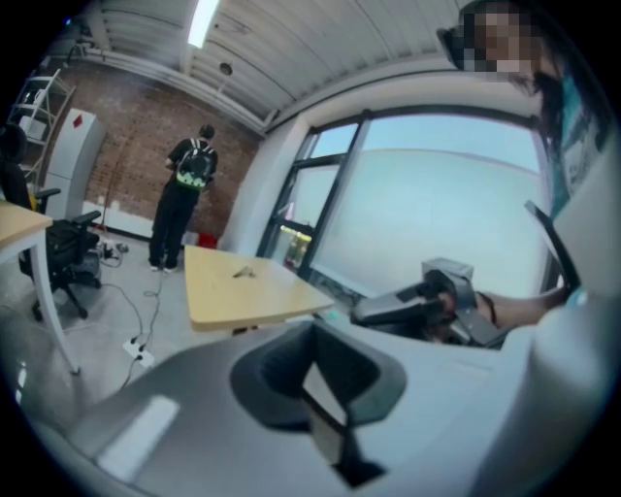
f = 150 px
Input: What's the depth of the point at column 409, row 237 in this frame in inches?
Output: 35.6
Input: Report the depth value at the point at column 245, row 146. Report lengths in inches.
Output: 91.4
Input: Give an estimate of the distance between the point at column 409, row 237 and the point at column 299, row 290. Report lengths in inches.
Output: 32.3
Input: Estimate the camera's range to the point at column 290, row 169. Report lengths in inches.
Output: 76.3
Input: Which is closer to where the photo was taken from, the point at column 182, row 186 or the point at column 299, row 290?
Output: point at column 299, row 290
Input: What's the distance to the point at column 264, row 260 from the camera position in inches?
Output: 39.8
